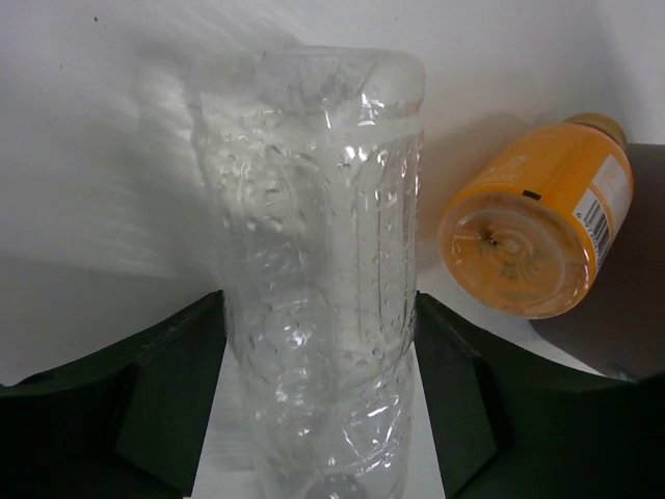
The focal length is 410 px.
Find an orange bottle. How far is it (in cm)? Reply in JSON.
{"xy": [527, 234], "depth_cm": 15.0}
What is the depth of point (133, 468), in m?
0.081
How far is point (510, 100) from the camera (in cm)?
20.7
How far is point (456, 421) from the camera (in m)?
0.096
